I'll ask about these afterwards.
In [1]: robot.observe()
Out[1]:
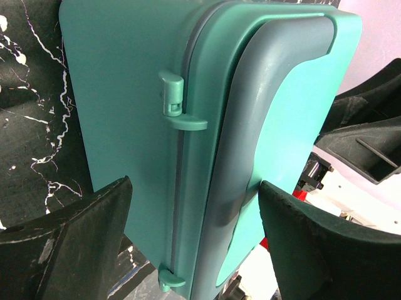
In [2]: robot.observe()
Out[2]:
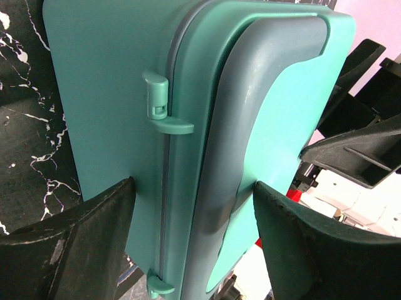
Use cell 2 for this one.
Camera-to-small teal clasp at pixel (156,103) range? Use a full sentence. Seen from the camera, the small teal clasp at pixel (156,103) lies at a depth of 94 millimeters.
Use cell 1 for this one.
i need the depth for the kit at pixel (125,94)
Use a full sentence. Relative to the camera, the kit at pixel (125,94) sits at a depth of 134 millimeters.
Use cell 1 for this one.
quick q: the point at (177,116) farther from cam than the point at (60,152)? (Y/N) N
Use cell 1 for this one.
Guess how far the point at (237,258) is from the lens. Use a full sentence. From the lens, the point at (237,258) is about 185 millimeters away.
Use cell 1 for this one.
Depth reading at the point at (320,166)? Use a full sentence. From where the picture was taken, the point at (320,166) is about 525 millimeters away.
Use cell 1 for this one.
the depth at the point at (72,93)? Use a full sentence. The depth at the point at (72,93) is 194 millimeters.
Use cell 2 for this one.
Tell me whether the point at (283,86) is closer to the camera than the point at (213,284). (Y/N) Y
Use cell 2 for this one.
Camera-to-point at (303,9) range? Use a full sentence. The point at (303,9) lies at roughly 115 millimeters from the camera.
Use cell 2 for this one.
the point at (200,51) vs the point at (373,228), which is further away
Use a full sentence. Checking the point at (200,51) against the point at (373,228), the farther from the camera turns out to be the point at (373,228).
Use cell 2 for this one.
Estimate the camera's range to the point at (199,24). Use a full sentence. The depth at the point at (199,24) is 87 millimeters.
